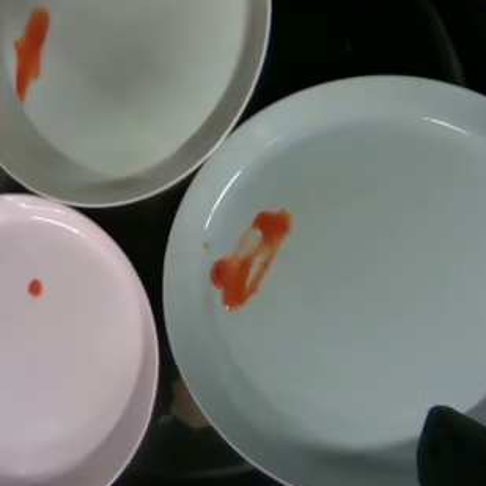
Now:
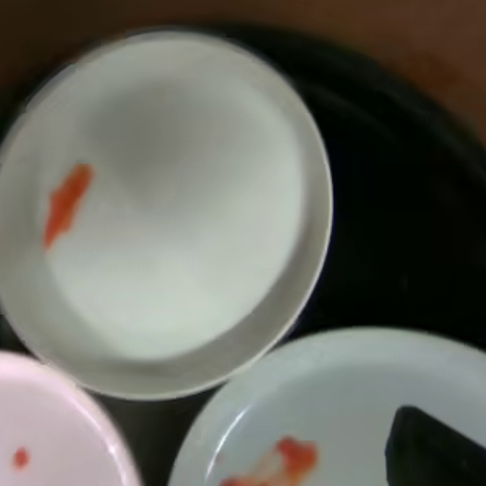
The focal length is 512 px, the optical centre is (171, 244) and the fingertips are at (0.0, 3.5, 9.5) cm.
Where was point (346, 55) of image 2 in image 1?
out of view
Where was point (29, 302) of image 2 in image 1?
[13, 148]
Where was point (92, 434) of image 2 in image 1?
[90, 252]
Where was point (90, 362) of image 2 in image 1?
[76, 188]
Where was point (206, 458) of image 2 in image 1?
[194, 247]
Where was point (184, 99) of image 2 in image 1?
out of view
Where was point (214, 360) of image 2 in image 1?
[185, 159]
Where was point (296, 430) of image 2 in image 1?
[269, 204]
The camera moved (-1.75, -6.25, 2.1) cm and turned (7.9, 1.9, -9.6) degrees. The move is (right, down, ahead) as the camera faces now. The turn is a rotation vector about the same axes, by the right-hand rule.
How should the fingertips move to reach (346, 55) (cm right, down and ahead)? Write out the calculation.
Same point in image 1: out of view, so can't triangulate
Depth ≈ 24.0 cm
Right of the camera = (x - centre x) × depth / focal length = (346 - 171) × 24.0 / 512 = 8.2 cm
Down from the camera = (y - centre y) × depth / focal length = (55 - 244) × 24.0 / 512 = -8.9 cm
From the fingertips = (right, down, depth) - fingertips = (8.2, -8.9, 24.0) - (0.0, 3.5, 9.5) = (8.2, -12.4, 14.5) cm
Would the fingertips close on that exact spot? no
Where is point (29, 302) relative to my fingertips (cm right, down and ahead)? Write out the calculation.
Same point in image 1: (13, 148)
Lens distortion: small
Corrected for the turn = (13, 148) rotated by (-7.9, -1.9, 9.6) degrees = (10, 193)
Disparity in y = 193 - 302 = -109 px
Pixels from centre = 193 - 244 = -51 px
Depth = (focal length × move down - pixels from centre × move ahead) / disparity = (512 × (-6.25) - (-51) × 2.1) / (-109) = (-3200 - (-107.1)) / (-109) = -3092.9 / (-109) = 28.4 cm
Right of the camera = (x - centre x) × depth / focal length = (29 - 171) × 28.4 / 512 = -7.9 cm
Down from the camera = (y - centre y) × depth / focal length = (302 - 244) × 28.4 / 512 = 3.2 cm
From the fingertips = (right, down, depth) - fingertips = (-7.9, 3.2, 28.4) - (0.0, 3.5, 9.5) = (-7.9, -0.3, 18.9) cm
Would the fingertips close on that exact spot? no
